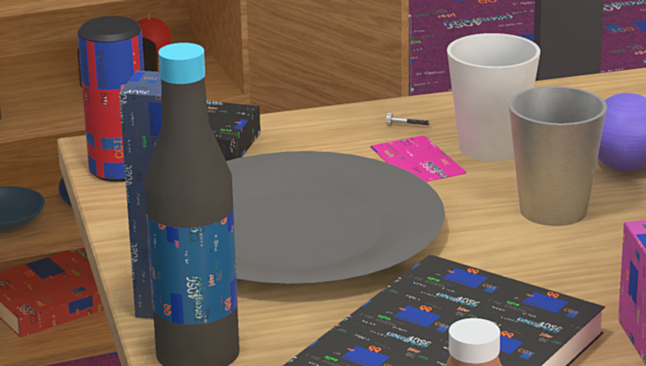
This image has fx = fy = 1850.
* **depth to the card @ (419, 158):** 161 cm
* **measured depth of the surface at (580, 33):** 314 cm
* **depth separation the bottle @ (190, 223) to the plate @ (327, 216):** 26 cm
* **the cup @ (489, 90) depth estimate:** 157 cm
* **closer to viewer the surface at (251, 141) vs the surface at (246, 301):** the surface at (246, 301)
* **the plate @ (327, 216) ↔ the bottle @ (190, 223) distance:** 28 cm
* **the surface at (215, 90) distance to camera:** 256 cm
